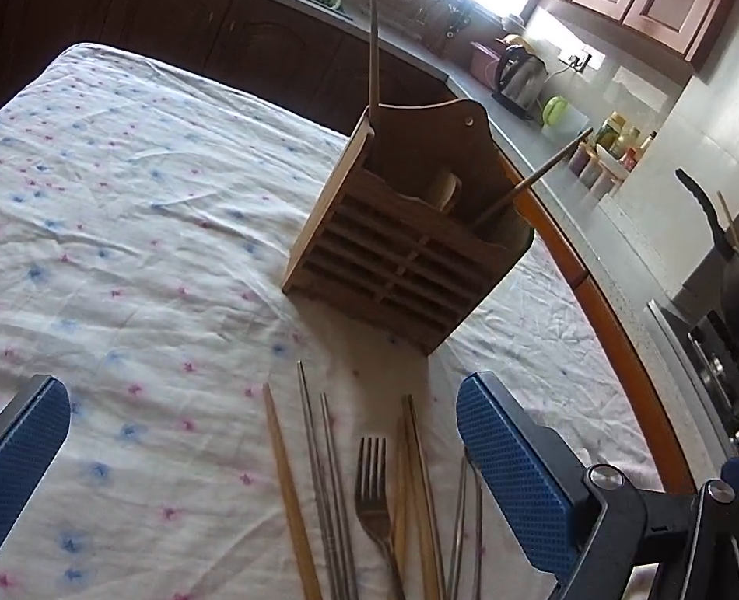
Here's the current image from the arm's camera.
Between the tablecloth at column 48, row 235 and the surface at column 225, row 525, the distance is 22 cm.
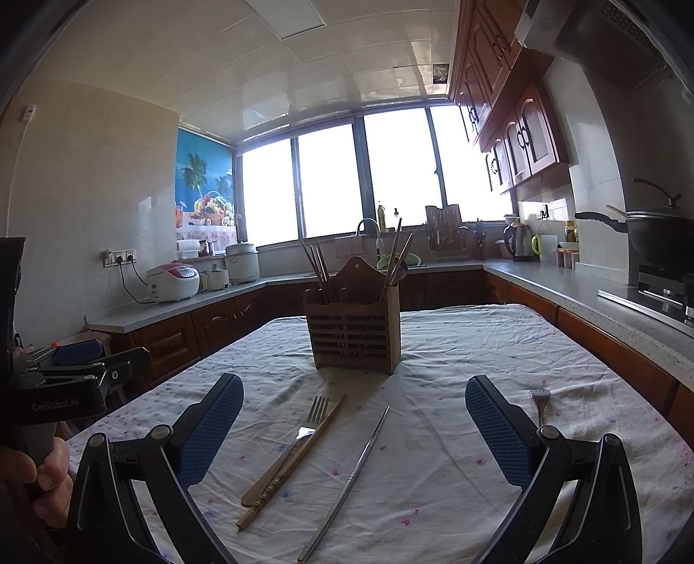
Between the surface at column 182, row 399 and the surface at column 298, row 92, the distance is 228 cm.
